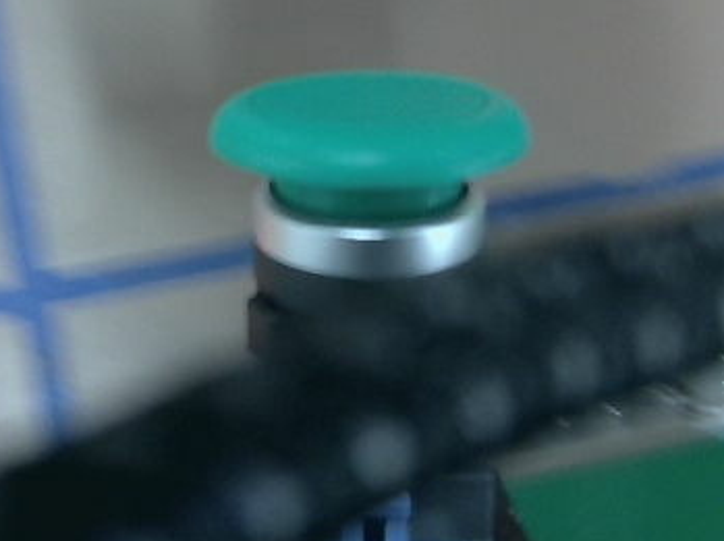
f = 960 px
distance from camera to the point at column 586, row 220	310 mm
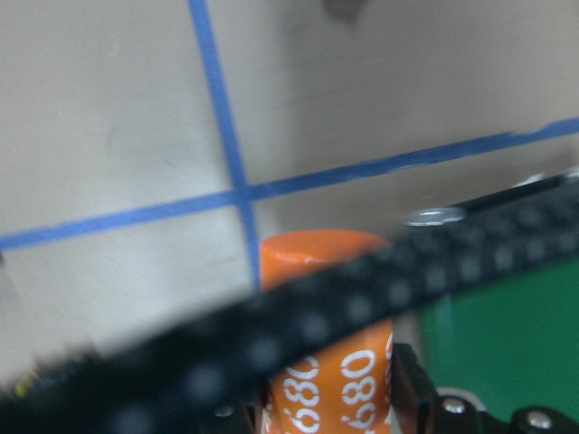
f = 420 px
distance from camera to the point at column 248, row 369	122 mm
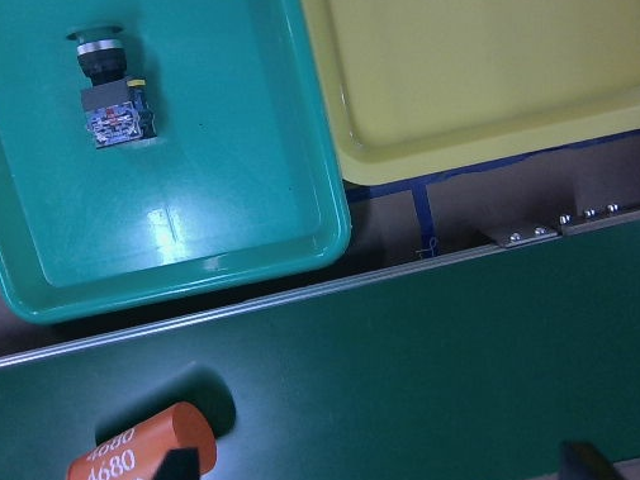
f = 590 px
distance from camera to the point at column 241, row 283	400 mm
